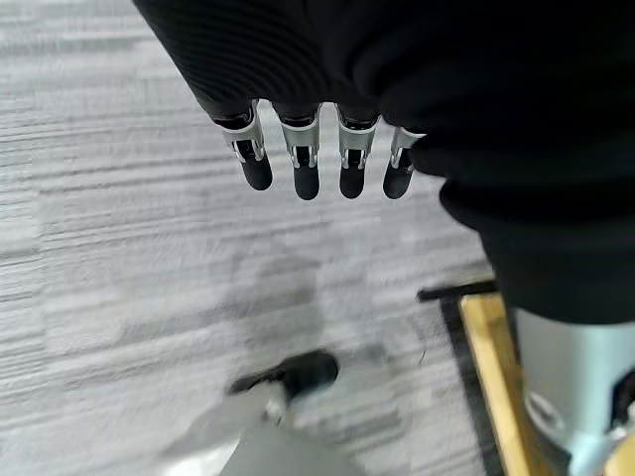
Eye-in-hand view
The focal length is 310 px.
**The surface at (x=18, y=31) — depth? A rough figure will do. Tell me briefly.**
The surface at (x=18, y=31) sits 596 mm from the camera.

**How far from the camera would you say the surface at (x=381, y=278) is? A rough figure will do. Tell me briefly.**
From the lens, the surface at (x=381, y=278) is about 639 mm away.

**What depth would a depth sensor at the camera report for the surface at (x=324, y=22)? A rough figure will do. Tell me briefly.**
Along the camera's viewing axis, the surface at (x=324, y=22) is 60 mm out.

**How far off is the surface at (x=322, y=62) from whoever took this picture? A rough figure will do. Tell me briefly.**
The distance between the lens and the surface at (x=322, y=62) is 75 mm.

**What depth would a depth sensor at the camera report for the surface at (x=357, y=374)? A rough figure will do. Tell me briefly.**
The range from the camera to the surface at (x=357, y=374) is 582 mm.

